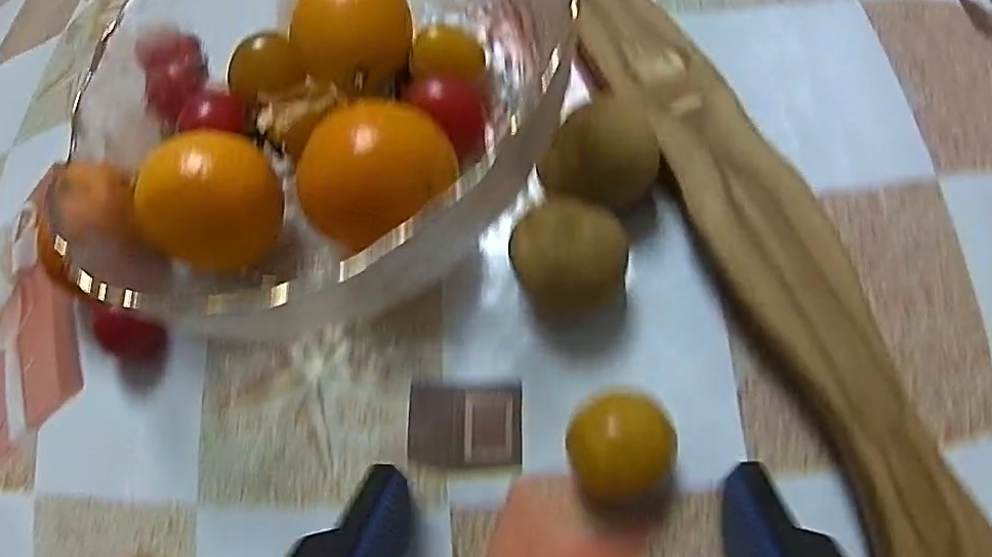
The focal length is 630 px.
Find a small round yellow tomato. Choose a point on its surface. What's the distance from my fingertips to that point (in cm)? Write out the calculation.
Where the fingertips would meet: pixel (569, 491), depth ≈ 12.9 cm
Small round yellow tomato: pixel (621, 439), depth ≈ 11.0 cm
Forward = object depth - fingertip depth = 11.0 - 12.9 = -1.9 cm
Right of the fingertips ≈ 0.9 cm
Down from the fingertips ≈ -1.5 cm
Total distance = √(forward² + right² + down²) = √((-1.9)² + 0.9² + (-1.5)²) = 2.6 cm
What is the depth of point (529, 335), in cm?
13.7
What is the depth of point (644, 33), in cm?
15.3
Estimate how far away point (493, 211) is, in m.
0.119
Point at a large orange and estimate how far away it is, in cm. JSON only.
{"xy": [376, 157], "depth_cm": 11.6}
